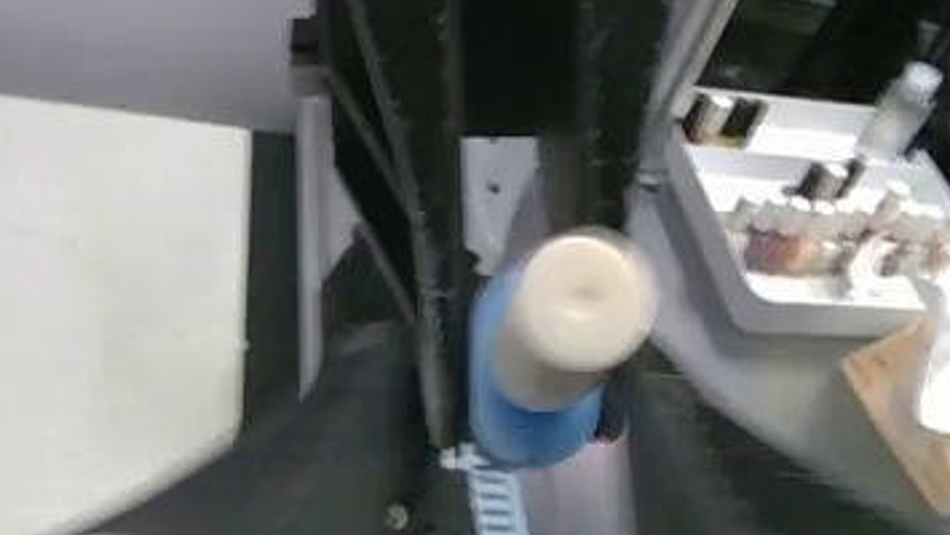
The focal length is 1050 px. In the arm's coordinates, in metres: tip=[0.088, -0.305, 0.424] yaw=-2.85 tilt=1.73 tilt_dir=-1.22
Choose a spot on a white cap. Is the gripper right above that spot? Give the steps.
White cap: pixel (579, 316)
Spot straight below the gripper: (506, 348)
Offset right in the image ≈ 0.004 m
Offset up in the image ≈ -0.008 m, after correcting for the viewing angle (in raw pixels, the point is above the landing spot)
Image right, in the arm's axes = (cos(yaw), sin(yaw)) = (cos(-2.85), sin(-2.85)) = (-0.958, -0.287)
Image up, in the arm's axes = (-sin(yaw), cos(yaw)) = (0.287, -0.958)
Move = offset right × image right + offset up × image up = 0.004 × (-0.958, -0.287) + (-0.008) × (0.287, -0.958) = (-0.006, 0.007) m
Target = tip + move = (0.088, -0.305) + (-0.006, 0.007) = (0.082, -0.298) m
Distance to move = √((-0.006)² + 0.007²) = 0.009 m
Lined up (within 0.02 m)? 0.009 < 0.02, so yes
